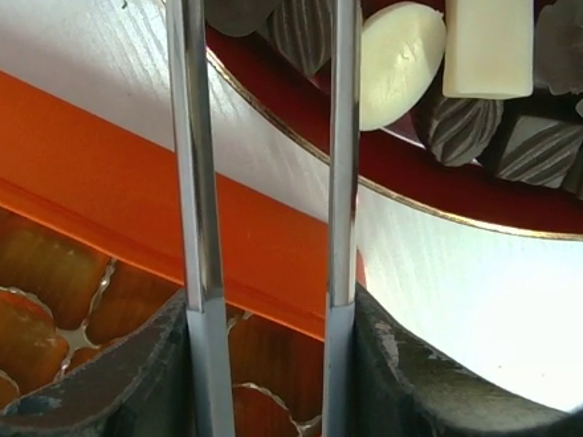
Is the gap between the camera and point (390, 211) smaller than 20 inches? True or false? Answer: True.
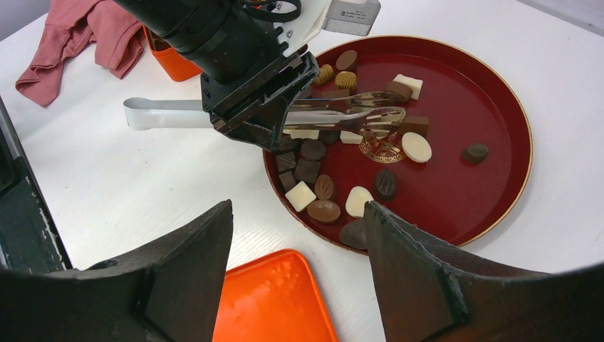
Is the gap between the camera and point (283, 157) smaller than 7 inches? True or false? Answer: False.
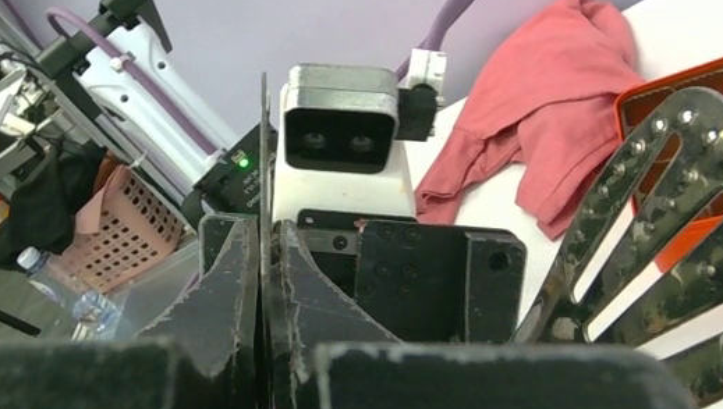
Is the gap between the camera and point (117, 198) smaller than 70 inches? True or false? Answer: True.
